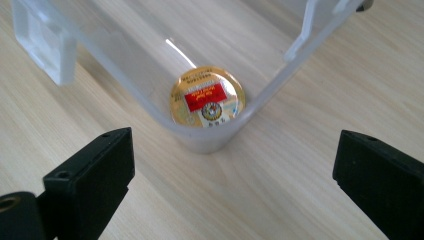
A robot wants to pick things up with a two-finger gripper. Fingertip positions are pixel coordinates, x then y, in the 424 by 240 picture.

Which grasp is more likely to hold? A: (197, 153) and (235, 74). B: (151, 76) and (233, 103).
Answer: A

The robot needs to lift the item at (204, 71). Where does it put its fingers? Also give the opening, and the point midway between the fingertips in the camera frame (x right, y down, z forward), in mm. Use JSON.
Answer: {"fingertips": [[168, 95], [252, 127]], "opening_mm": 90, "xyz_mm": [-2, -8, 215]}

